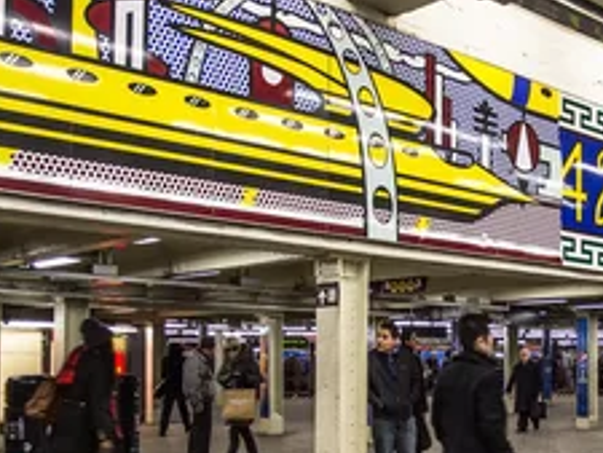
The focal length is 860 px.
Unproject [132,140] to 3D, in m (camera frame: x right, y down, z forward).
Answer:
(-1.18, -0.60, 6.60)

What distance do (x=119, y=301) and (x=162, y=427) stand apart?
2.38m

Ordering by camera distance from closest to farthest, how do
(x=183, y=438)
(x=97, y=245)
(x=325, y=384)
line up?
(x=325, y=384) < (x=97, y=245) < (x=183, y=438)

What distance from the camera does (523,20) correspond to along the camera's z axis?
32.8 feet

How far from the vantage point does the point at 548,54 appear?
1025 cm

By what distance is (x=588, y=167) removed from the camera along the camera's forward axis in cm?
1045

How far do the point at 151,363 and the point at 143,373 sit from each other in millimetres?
473

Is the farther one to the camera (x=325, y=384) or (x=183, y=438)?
(x=183, y=438)

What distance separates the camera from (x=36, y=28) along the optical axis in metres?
6.25

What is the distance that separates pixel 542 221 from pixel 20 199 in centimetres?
587

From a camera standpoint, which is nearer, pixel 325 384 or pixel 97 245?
pixel 325 384

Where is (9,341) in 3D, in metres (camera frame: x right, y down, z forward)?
(-6.17, 2.55, 19.79)

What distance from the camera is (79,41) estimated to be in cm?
646

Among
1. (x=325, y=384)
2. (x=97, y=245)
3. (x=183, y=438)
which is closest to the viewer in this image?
(x=325, y=384)

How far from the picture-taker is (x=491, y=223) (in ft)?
29.9

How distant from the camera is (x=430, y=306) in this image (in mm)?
17428

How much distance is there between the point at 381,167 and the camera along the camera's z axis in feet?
26.5

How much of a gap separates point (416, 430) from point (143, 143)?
5128 mm

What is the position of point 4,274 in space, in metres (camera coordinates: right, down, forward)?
(-3.68, 0.65, 11.69)

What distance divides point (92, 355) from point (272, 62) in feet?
9.26

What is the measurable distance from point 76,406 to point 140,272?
24.4 feet

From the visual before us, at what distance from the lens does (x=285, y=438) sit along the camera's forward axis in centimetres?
1602
